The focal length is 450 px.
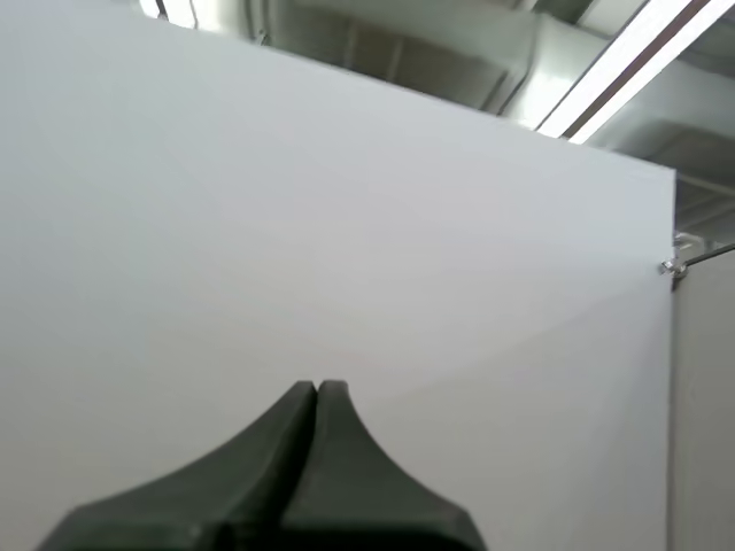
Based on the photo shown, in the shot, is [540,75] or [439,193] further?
[540,75]

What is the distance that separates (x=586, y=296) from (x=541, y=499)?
25.1 centimetres

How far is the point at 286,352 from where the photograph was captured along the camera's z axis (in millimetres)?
496

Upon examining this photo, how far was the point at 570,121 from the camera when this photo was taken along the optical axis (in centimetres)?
195.9

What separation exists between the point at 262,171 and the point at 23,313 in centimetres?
30.0

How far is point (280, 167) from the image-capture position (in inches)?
21.66

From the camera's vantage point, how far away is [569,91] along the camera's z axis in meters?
1.839

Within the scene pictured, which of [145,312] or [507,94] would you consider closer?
[145,312]

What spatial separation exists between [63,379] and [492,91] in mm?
2147

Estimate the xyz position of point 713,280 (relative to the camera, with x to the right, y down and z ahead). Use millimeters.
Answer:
(418, 1, 537)

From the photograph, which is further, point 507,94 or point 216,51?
point 507,94

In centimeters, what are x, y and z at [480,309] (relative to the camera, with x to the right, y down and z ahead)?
(13.4, 3.6, 54.1)

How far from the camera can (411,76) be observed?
2154mm

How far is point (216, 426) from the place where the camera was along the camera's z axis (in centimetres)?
46.7

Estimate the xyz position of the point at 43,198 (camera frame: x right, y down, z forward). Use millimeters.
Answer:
(-369, -93, 496)

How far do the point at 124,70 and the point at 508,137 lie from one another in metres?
0.508

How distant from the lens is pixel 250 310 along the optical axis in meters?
0.502

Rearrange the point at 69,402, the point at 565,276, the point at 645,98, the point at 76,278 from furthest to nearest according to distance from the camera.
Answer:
the point at 645,98 > the point at 565,276 > the point at 76,278 > the point at 69,402

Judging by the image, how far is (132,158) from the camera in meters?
0.524

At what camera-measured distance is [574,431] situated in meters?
0.519

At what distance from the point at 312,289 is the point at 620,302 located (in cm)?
39.6

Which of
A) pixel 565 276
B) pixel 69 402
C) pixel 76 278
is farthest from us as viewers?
pixel 565 276

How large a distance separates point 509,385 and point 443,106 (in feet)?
1.249
